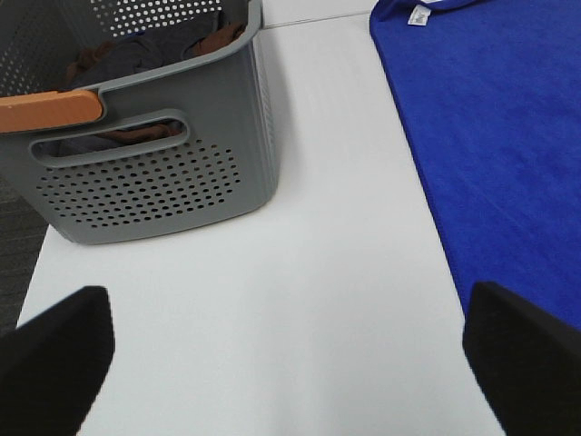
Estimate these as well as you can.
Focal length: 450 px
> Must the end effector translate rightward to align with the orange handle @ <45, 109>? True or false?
false
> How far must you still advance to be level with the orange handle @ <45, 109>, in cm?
The orange handle @ <45, 109> is 20.4 centimetres ahead.
